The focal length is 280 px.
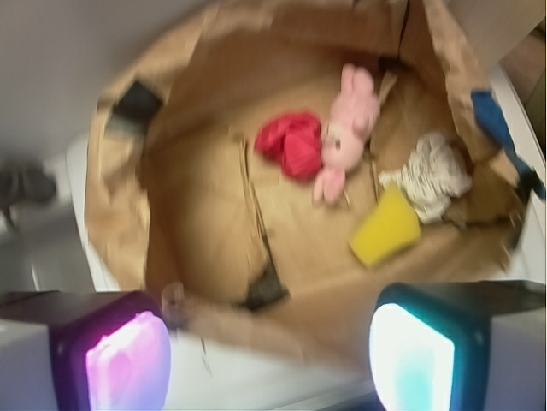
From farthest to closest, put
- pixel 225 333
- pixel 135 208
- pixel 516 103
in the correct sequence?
1. pixel 516 103
2. pixel 135 208
3. pixel 225 333

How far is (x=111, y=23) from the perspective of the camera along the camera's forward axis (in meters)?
0.18

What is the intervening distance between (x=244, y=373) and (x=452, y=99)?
258mm

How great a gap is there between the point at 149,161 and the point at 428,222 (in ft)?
0.82

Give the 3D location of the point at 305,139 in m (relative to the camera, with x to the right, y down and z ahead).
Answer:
(0.035, -0.053, 0.214)

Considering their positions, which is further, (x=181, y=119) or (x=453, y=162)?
(x=181, y=119)

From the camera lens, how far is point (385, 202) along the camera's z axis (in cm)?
21.0

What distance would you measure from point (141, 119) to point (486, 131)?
0.20 meters

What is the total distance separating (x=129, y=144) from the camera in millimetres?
164

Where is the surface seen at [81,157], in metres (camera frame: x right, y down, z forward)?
(-0.183, -0.054, 0.281)

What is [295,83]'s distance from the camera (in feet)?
0.85

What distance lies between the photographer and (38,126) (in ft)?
0.80

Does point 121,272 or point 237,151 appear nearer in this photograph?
point 121,272

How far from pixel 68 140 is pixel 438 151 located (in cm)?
33.7

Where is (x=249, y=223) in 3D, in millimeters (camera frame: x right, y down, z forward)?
(-9, 12, 250)

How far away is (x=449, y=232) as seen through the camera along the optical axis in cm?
21.4

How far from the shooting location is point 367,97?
214 mm

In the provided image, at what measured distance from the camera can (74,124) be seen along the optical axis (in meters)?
0.26

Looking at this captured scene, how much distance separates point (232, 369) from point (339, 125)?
0.737 feet

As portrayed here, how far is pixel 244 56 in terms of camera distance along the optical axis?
0.751 ft

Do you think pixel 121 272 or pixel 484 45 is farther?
pixel 484 45

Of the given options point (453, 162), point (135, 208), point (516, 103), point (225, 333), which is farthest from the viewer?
point (516, 103)

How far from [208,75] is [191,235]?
138 millimetres
